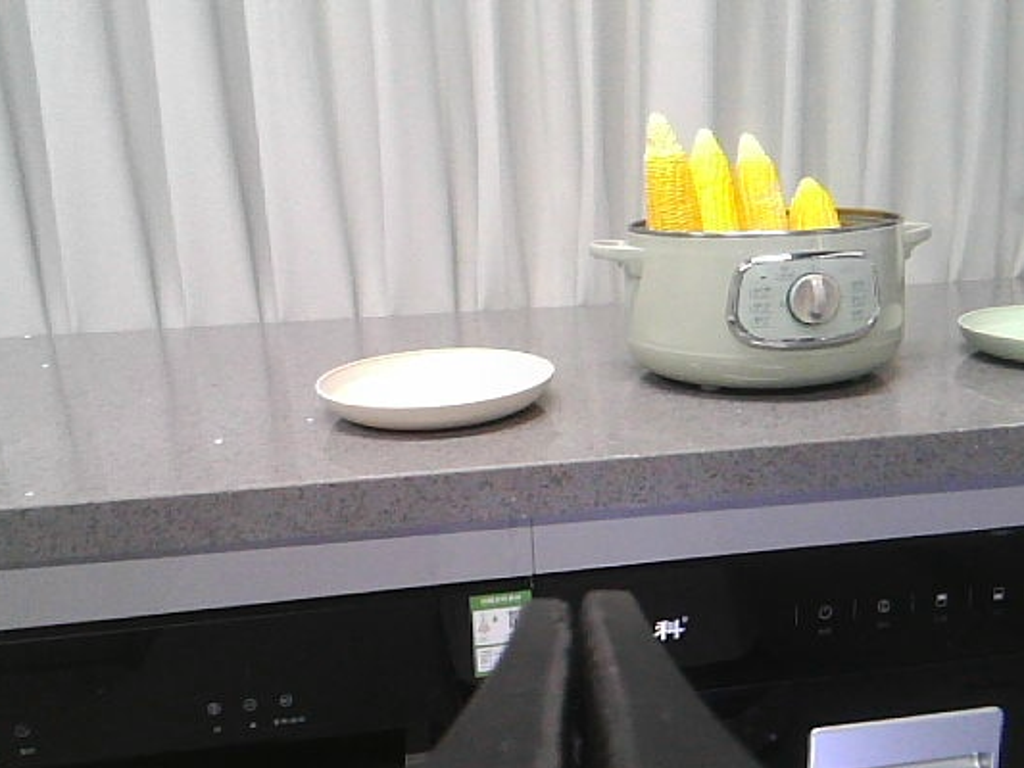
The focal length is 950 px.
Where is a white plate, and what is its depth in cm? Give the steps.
Pixel: (429, 388)
Opposite edges: (322, 398), (550, 379)
Size in the image = √((550 − 322)² + (398 − 379)²) = 229 px
Actual size ≈ 18.3 cm
Distance = focal length × actual size ÷ size in the image = 950 × 18.3 ÷ 229 = 75.9 cm
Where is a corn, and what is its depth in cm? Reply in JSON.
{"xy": [673, 210], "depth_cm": 81.1}
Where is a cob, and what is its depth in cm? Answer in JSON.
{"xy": [711, 168], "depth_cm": 89.7}
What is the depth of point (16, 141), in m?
1.140
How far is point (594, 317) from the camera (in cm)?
115.7
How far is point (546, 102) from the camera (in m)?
1.199
